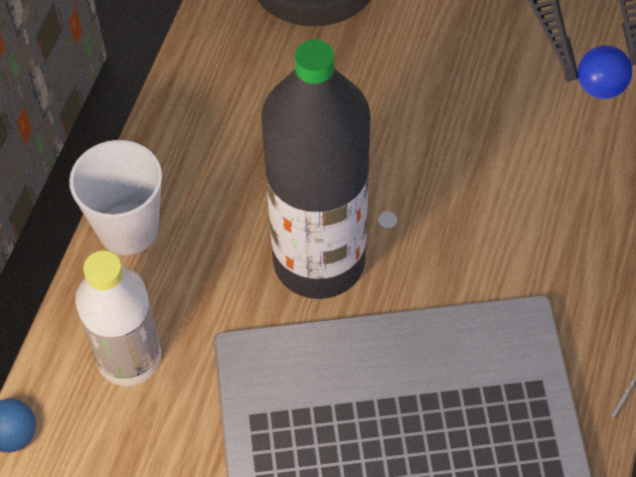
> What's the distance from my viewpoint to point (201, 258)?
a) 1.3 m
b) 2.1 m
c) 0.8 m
a
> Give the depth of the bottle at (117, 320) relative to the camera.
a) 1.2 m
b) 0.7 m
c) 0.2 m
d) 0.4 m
a
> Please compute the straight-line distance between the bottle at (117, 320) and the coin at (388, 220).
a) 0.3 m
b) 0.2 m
a
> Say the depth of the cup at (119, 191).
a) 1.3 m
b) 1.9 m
a
